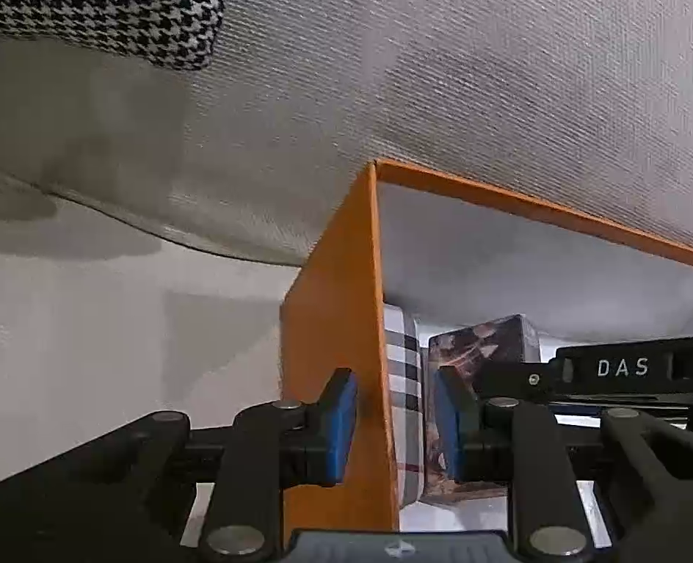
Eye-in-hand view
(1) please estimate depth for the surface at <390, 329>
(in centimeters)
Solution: Approximately 25.7 centimeters.
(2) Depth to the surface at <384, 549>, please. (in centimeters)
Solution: Looks like 6.4 centimeters.
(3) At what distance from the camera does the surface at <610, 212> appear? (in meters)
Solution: Somewhere near 0.279 meters.
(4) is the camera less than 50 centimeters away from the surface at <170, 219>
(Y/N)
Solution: Y
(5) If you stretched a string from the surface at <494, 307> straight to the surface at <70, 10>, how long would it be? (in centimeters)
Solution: Somewhere around 24.0 centimeters.
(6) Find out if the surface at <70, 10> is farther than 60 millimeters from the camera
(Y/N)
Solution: Y
